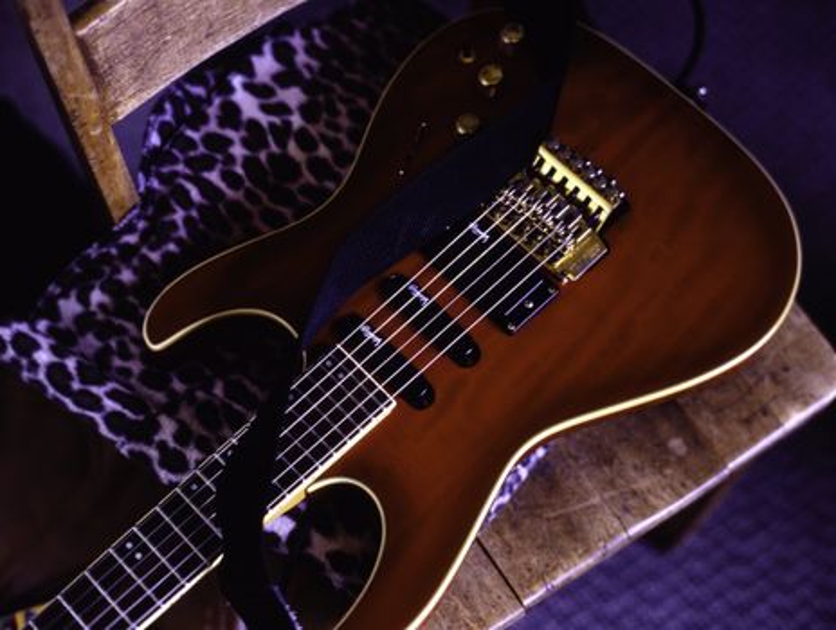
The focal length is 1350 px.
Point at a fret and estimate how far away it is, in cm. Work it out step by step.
Pixel: (146, 573)
Opposite edges: (128, 533), (163, 602)
Size in the image = √((163 - 128)² + (602 - 533)²) = 77 px
True size ≈ 5.0 cm
Distance from the camera = focal length × true size / size in the image = 1350 × 5.0 / 77 = 87.7 cm
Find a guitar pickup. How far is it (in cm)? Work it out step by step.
Pixel: (494, 276)
Opposite edges: (442, 240), (541, 308)
Size in the image = √((541 - 442)² + (308 - 240)²) = 120 px
True size ≈ 8.8 cm
Distance from the camera = focal length × true size / size in the image = 1350 × 8.8 / 120 = 99.0 cm
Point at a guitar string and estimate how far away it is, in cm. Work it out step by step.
Pixel: (444, 330)
Opposite edges: (274, 481), (552, 233)
Size in the image = √((552 - 274)² + (481 - 233)²) = 373 px
True size ≈ 26.5 cm
Distance from the camera = focal length × true size / size in the image = 1350 × 26.5 / 373 = 95.9 cm
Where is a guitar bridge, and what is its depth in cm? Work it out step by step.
Pixel: (561, 211)
Opposite edges: (555, 143), (564, 281)
Size in the image = √((564 - 555)² + (281 - 143)²) = 138 px
True size ≈ 10.2 cm
Distance from the camera = focal length × true size / size in the image = 1350 × 10.2 / 138 = 99.8 cm
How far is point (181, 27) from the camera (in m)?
0.951
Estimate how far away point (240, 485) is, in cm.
85.9
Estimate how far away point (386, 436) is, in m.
0.929
